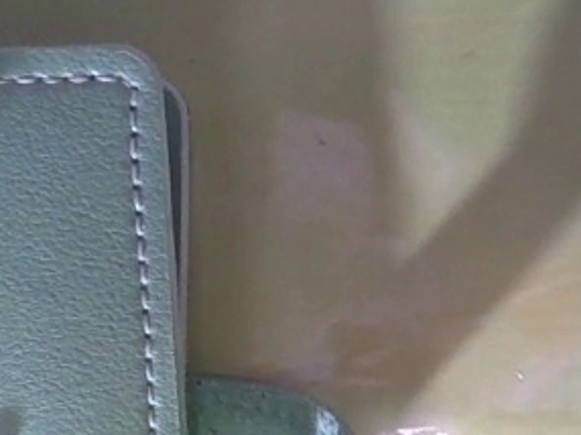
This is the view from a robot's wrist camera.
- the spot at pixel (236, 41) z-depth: 99 millimetres
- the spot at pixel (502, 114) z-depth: 95 millimetres
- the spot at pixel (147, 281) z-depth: 96 millimetres
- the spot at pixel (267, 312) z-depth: 109 millimetres
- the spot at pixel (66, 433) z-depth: 102 millimetres
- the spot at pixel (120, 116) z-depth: 92 millimetres
